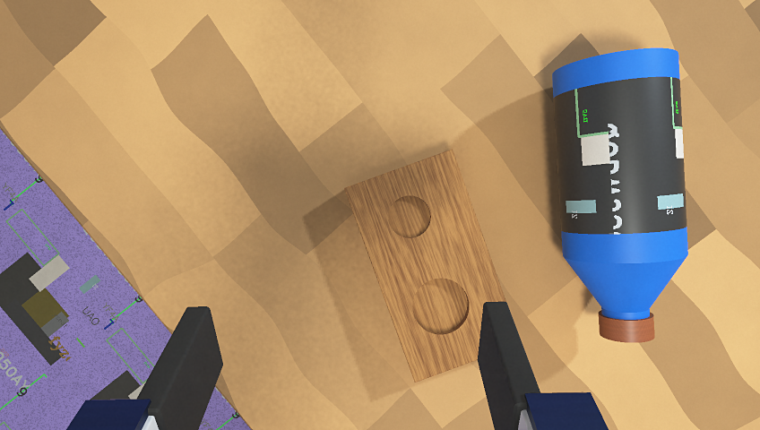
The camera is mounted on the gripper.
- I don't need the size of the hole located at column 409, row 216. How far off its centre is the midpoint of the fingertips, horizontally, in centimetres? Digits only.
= 3.9
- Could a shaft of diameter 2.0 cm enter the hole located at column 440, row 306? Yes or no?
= yes
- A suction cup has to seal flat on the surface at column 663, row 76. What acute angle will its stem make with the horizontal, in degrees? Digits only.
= 71
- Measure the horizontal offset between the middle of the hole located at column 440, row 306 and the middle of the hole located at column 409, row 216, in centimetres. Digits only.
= 6.0
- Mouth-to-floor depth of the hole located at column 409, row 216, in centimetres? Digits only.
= 0.4
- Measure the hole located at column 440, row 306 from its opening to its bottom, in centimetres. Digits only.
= 0.6
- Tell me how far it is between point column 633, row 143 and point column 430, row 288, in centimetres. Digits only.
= 14.2
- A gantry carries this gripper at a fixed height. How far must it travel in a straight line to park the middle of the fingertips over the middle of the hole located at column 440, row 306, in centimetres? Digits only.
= 6.0
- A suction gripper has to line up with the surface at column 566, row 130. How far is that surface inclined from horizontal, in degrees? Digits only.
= 77
